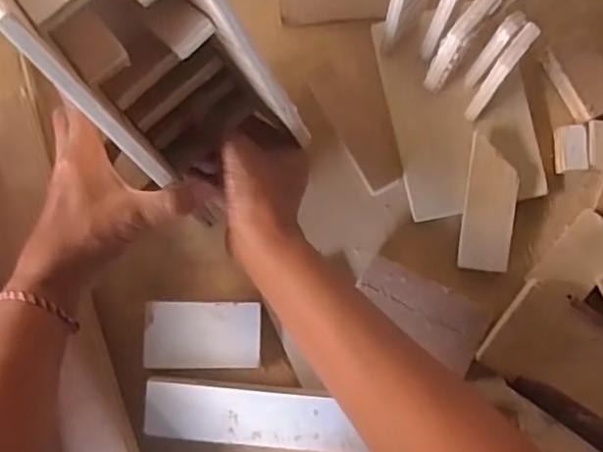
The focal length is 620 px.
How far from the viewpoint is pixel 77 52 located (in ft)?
1.101

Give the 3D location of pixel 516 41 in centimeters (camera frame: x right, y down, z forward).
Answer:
(12.4, -10.5, 36.0)

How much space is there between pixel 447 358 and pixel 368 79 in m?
0.209

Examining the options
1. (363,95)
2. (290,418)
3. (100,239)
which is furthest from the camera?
(363,95)

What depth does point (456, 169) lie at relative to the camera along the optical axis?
437 millimetres

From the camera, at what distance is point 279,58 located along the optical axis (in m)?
0.470

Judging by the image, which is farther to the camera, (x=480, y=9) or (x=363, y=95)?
(x=363, y=95)

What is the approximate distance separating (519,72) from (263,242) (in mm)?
232

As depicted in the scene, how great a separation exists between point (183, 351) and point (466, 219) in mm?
219

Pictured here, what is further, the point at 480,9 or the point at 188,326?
the point at 188,326

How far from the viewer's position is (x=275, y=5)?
47.6cm

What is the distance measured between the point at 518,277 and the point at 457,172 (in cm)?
8.8

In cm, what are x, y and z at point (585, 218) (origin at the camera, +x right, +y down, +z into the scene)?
(20.5, -0.5, 43.6)

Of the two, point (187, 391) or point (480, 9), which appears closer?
point (480, 9)

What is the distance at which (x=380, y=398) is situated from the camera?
312mm

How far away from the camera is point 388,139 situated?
0.454 m

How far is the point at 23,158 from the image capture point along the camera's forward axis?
452 mm

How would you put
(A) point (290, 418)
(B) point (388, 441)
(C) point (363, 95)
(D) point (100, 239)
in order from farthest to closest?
(C) point (363, 95) → (A) point (290, 418) → (D) point (100, 239) → (B) point (388, 441)

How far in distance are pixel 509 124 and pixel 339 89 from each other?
0.411 feet

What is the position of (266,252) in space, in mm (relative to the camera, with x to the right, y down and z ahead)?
(-20, 16, 364)

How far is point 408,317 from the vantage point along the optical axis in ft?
1.376

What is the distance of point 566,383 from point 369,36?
284 millimetres

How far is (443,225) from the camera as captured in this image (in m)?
0.445
